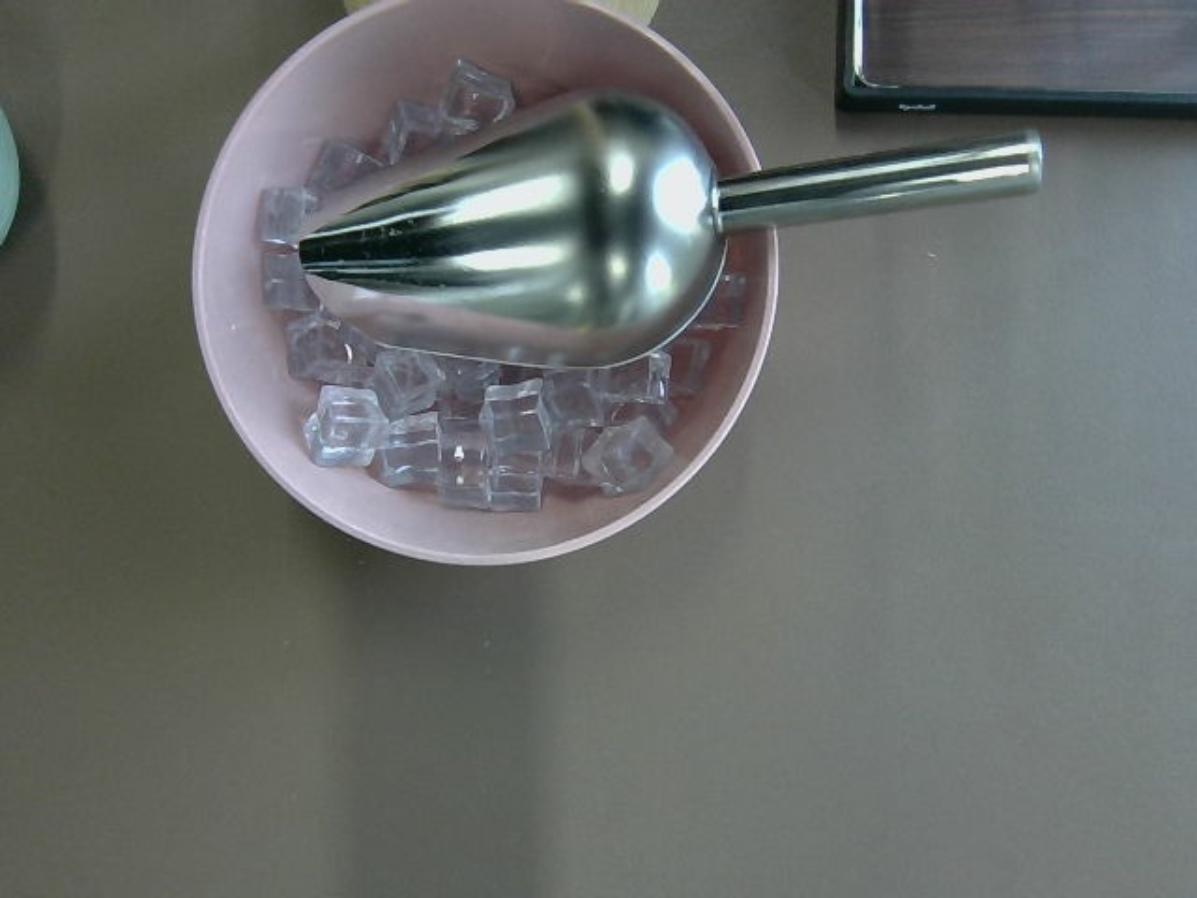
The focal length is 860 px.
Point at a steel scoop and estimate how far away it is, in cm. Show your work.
Position in the image: (558, 242)
Edges: (625, 94), (708, 292)
Size in the image = √((708 − 625)² + (292 − 94)²) = 215 px
Real size ≈ 7.0 cm
Distance = focal length × real size / size in the image = 860 × 7.0 / 215 = 28.0 cm
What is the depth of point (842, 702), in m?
0.380
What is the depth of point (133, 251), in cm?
39.9
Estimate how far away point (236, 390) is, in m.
0.303
